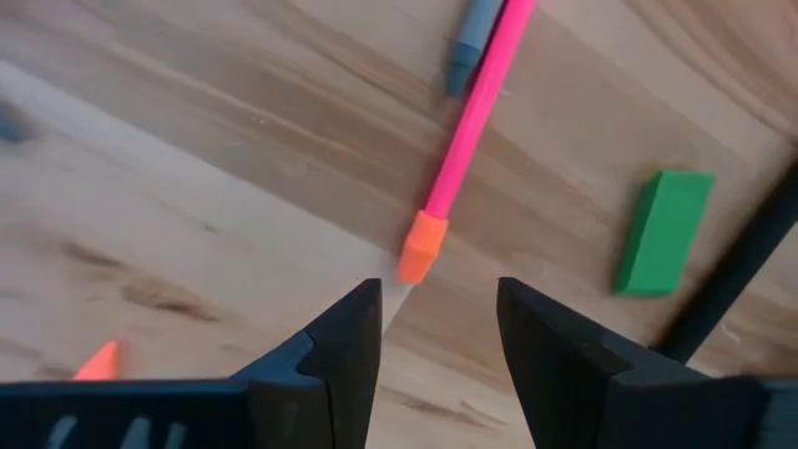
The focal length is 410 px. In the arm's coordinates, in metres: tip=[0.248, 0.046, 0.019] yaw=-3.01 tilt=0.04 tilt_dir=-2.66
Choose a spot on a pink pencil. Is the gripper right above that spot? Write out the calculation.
Pink pencil: at (428, 231)
Where the gripper would land: (436, 255)
Error right in the picture: about -0.003 m
Error up in the picture: about 0.008 m
Picture right, in the arm's axes = (cos(yaw), sin(yaw)) = (cos(-3.01), sin(-3.01)) = (-0.991, -0.131)
Picture up, in the arm's axes = (-sin(yaw), cos(yaw)) = (0.131, -0.991)
Move = error right * picture right + error up * picture up = -0.003 * (-0.991, -0.131) + 0.008 * (0.131, -0.991) = (0.004, -0.008) m
New position = tip + move = (0.248, 0.046) + (0.004, -0.008) = (0.252, 0.038) m
Length of the move = sqrt(0.004^2 + (-0.008)^2) = 0.009 m
Lined up (within 0.02 m)? 0.009 < 0.02, so yes
